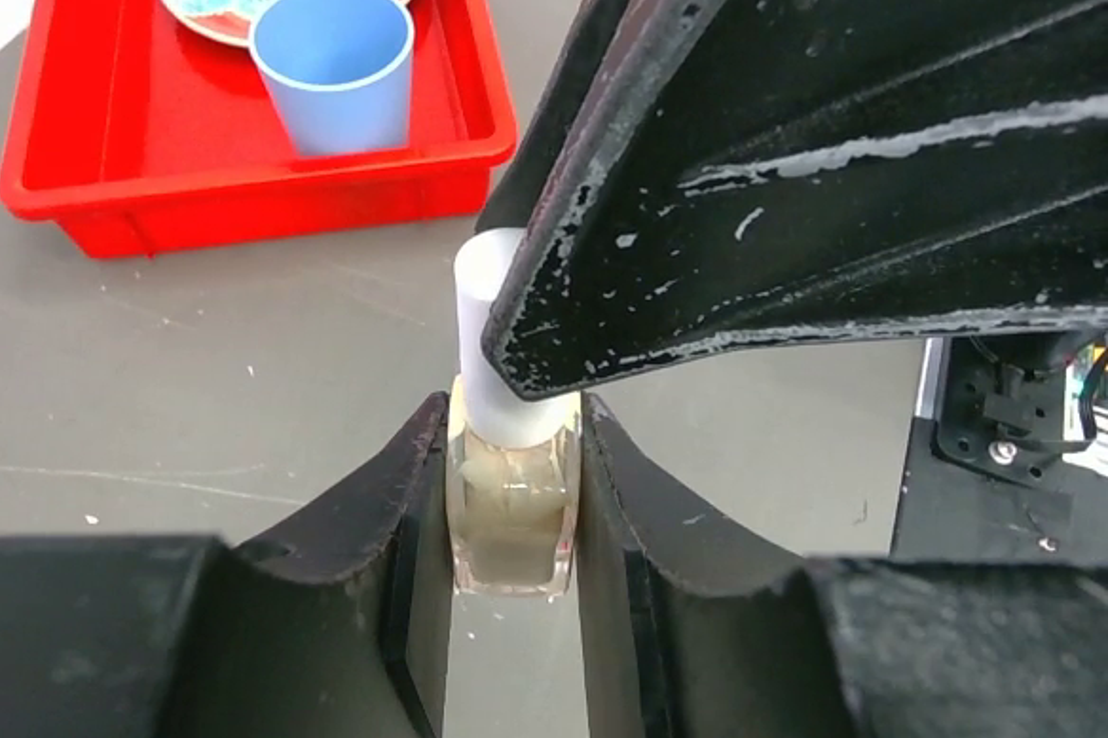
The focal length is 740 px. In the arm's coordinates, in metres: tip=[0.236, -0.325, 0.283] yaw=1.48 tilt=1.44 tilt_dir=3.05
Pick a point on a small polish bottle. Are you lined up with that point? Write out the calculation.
Small polish bottle: at (511, 446)
Going straight down, the gripper lands at: (515, 411)
Gap right in the image ≈ -0.001 m
Gap up in the image ≈ -0.021 m
Image right, in the arm's axes = (cos(yaw), sin(yaw)) = (cos(1.48), sin(1.48)) = (0.091, 0.996)
Image up, in the arm's axes = (-sin(yaw), cos(yaw)) = (-0.996, 0.091)
Move = gap right × image right + gap up × image up = -0.001 × (0.091, 0.996) + (-0.021) × (-0.996, 0.091) = (0.021, -0.003) m
New position = tip + move = (0.236, -0.325) + (0.021, -0.003) = (0.257, -0.328) m
Length of the move = √(0.021² + (-0.003)²) = 0.021 m
Lined up (within 0.02 m)? 0.021 ≥ 0.02, so no
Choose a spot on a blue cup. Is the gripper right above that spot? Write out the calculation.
Blue cup: at (331, 44)
Going straight down, the gripper lands at: (515, 411)
Gap right in the image ≈ -0.109 m
Gap up in the image ≈ 0.309 m
Image right, in the arm's axes = (cos(yaw), sin(yaw)) = (cos(1.48), sin(1.48)) = (0.091, 0.996)
Image up, in the arm's axes = (-sin(yaw), cos(yaw)) = (-0.996, 0.091)
Move = gap right × image right + gap up × image up = -0.109 × (0.091, 0.996) + 0.309 × (-0.996, 0.091) = (-0.318, -0.080) m
New position = tip + move = (0.236, -0.325) + (-0.318, -0.080) = (-0.082, -0.405) m
Length of the move = √((-0.318)² + (-0.080)²) = 0.328 m
Lined up (within 0.02 m)? 0.328 ≥ 0.02, so no
